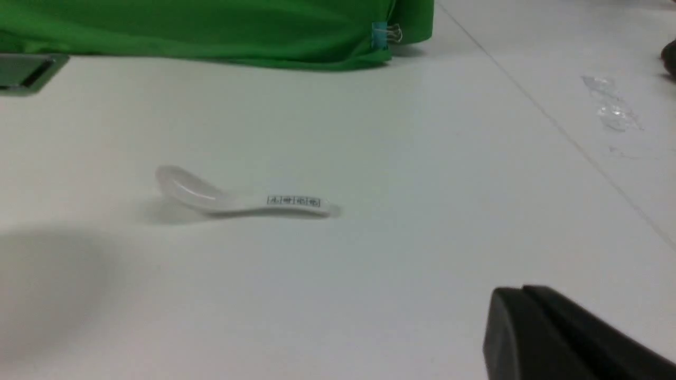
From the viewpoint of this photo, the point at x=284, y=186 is 0.395 meters away.
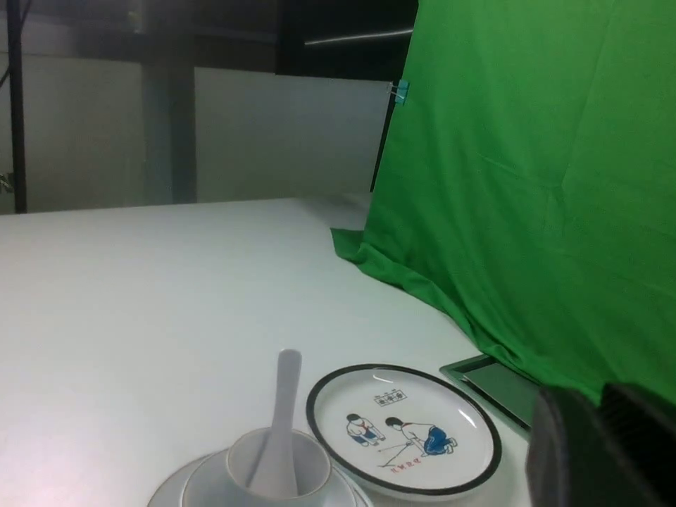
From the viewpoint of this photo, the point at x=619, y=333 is 0.702 meters away.
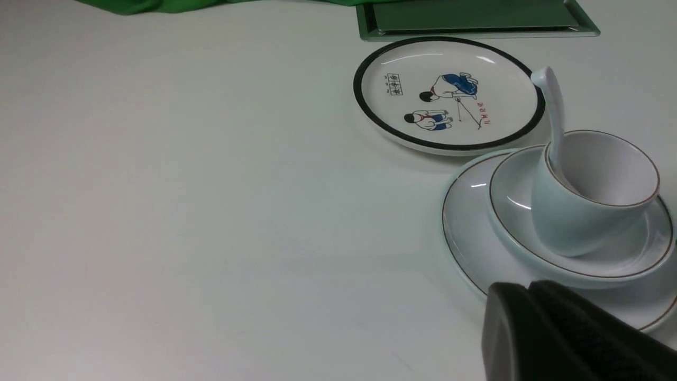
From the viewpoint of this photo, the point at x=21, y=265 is 0.376 meters away.
